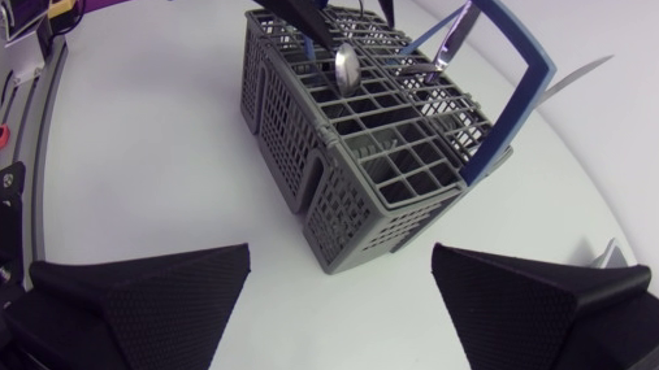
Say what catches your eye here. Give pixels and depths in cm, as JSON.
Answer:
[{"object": "basket", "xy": [369, 152], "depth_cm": 16.0}]

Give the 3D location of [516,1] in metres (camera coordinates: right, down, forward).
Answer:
(0.444, -0.439, 0.501)

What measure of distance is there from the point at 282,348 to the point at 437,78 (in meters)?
0.249

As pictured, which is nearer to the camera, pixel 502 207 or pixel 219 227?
pixel 219 227

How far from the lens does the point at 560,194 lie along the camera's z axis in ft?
1.322

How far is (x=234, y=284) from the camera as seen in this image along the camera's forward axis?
92 mm

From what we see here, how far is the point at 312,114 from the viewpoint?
0.168 metres

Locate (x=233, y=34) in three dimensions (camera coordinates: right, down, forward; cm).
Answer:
(-15.4, -23.4, 40.3)

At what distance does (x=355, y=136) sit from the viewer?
165 millimetres

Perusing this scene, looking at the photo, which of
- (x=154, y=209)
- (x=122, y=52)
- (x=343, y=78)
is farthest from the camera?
(x=122, y=52)

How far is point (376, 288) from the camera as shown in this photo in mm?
242

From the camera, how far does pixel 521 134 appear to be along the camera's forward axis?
18.37 inches

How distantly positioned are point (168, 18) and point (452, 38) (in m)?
0.461

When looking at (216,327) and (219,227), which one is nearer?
(216,327)

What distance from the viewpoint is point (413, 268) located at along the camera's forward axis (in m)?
0.262

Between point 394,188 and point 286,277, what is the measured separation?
12.6 cm

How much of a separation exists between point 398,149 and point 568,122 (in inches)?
24.81

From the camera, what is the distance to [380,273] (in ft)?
0.825
